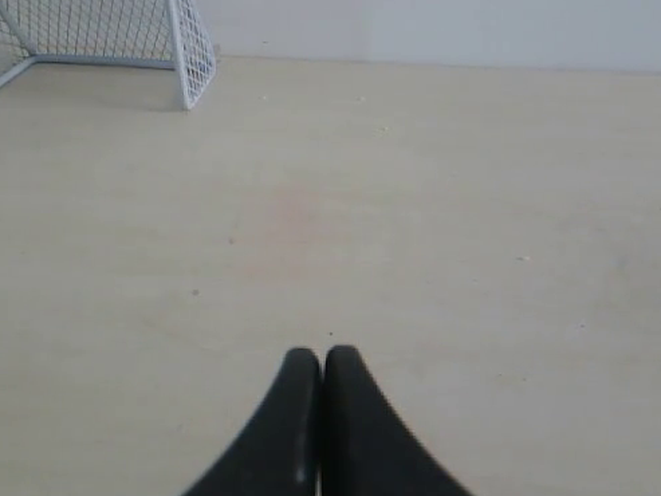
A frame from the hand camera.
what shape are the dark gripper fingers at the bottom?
Tapered, narrowing toward the tips

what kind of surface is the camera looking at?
Plain beige floor with small specks

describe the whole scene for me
A mostly empty beige floor with a few small specks and a faint reddish patch. A white-framed net stands at the upper left, and a pale wall runs along the top. Two dark gripper fingers, close together, point in from the bottom.

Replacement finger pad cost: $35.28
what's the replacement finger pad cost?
$35.28

How far is the point at column 329, row 30 located from the goal at column 77, row 18? A rough figure will do.
Somewhere around 25 centimetres.

